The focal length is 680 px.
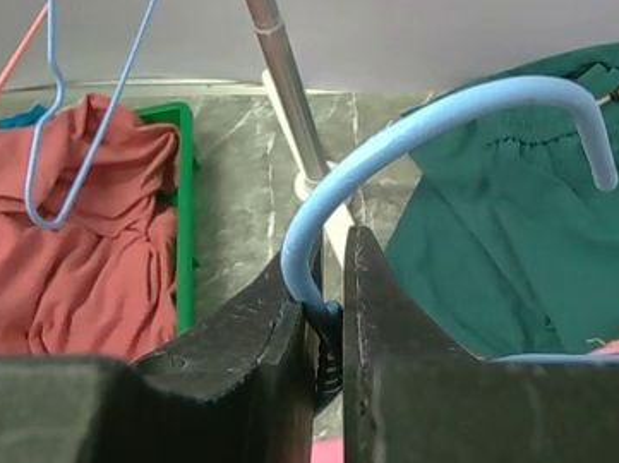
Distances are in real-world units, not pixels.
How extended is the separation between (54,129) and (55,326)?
0.20 meters

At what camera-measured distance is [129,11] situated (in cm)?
77.1

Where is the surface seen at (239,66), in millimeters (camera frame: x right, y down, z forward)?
(-86, -205, 825)

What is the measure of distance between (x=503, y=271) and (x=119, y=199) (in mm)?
398

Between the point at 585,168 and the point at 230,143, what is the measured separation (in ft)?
1.29

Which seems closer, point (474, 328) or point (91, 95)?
point (474, 328)

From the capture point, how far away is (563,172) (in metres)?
0.65

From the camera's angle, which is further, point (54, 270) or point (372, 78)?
point (372, 78)

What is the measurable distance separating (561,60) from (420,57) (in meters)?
0.15

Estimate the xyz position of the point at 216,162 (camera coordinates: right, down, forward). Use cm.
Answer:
(-10.5, -8.1, 77.9)

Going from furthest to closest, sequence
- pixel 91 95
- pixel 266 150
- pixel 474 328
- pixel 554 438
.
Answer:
pixel 266 150
pixel 91 95
pixel 474 328
pixel 554 438

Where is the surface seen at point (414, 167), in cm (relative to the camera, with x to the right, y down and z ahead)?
(11.4, -7.1, 72.5)

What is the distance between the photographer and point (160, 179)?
734mm

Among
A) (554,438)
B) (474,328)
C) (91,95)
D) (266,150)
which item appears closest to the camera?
(554,438)

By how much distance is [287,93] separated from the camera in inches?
22.44

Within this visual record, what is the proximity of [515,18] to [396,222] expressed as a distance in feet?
0.82

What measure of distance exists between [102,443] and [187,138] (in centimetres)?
71.2

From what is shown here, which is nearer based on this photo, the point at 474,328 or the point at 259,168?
the point at 474,328

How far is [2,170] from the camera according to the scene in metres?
0.66

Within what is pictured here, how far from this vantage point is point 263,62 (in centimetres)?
81.5

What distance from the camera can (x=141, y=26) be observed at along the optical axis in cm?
80.4

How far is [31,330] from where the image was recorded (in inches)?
24.87

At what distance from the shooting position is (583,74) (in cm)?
68.9
